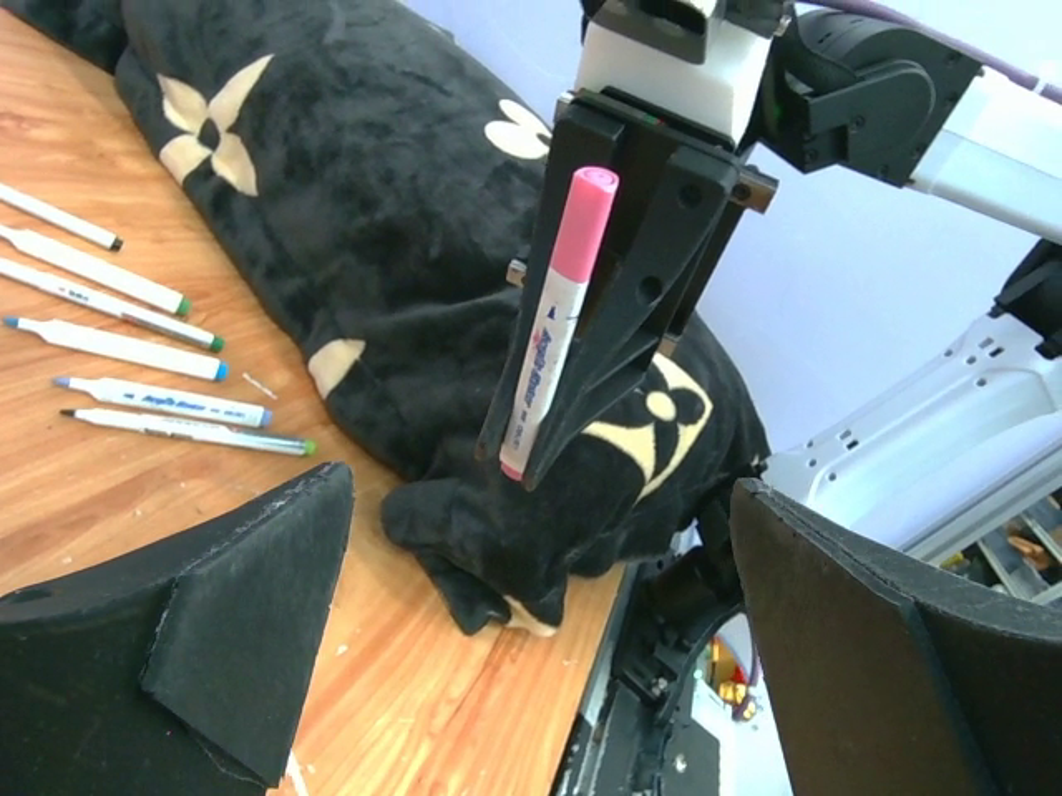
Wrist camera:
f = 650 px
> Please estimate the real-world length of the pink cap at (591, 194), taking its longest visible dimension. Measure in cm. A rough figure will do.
3cm
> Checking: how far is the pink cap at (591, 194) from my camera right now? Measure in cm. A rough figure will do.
17cm
